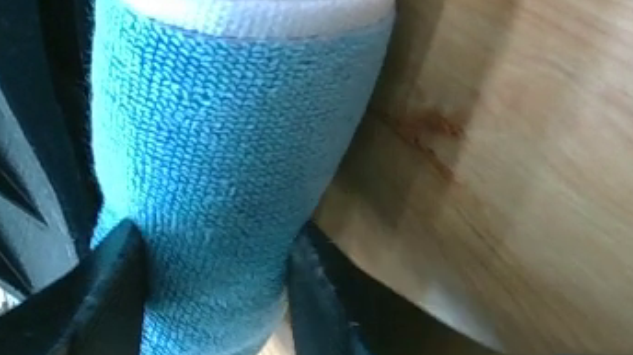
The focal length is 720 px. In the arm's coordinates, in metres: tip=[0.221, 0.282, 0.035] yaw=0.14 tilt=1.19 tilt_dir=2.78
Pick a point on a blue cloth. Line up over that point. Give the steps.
Blue cloth: at (219, 133)
Spot straight below the gripper: (326, 215)
Gap right in the picture ≈ 0.023 m, after correcting for the viewing angle (in raw pixels, the point is left of the landing spot)
Gap up in the picture ≈ 0.035 m
Picture right, in the arm's axes = (cos(yaw), sin(yaw)) = (cos(0.14), sin(0.14)) = (0.990, 0.140)
Picture up, in the arm's axes = (-sin(yaw), cos(yaw)) = (-0.140, 0.990)
Move = gap right × picture right + gap up × picture up = 0.023 × (0.990, 0.140) + 0.035 × (-0.140, 0.990) = (0.018, 0.038) m
Target = tip + move = (0.221, 0.282) + (0.018, 0.038) = (0.239, 0.320) m
Length of the move = √(0.018² + 0.038²) = 0.042 m
Lined up before the move (within 0.02 m)? 0.042 ≥ 0.02, so no
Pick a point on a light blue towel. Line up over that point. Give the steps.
Light blue towel: at (243, 4)
Spot straight below the gripper: (326, 215)
Gap right in the picture ≈ 0.027 m, after correcting for the viewing angle (in raw pixels, the point is left of the landing spot)
Gap up in the picture ≈ 0.056 m
Picture right, in the arm's axes = (cos(yaw), sin(yaw)) = (cos(0.14), sin(0.14)) = (0.990, 0.140)
Picture up, in the arm's axes = (-sin(yaw), cos(yaw)) = (-0.140, 0.990)
Move = gap right × picture right + gap up × picture up = 0.027 × (0.990, 0.140) + 0.056 × (-0.140, 0.990) = (0.019, 0.059) m
Target = tip + move = (0.221, 0.282) + (0.019, 0.059) = (0.240, 0.341) m
Length of the move = √(0.019² + 0.059²) = 0.062 m
Lined up before the move (within 0.02 m)? 0.062 ≥ 0.02, so no
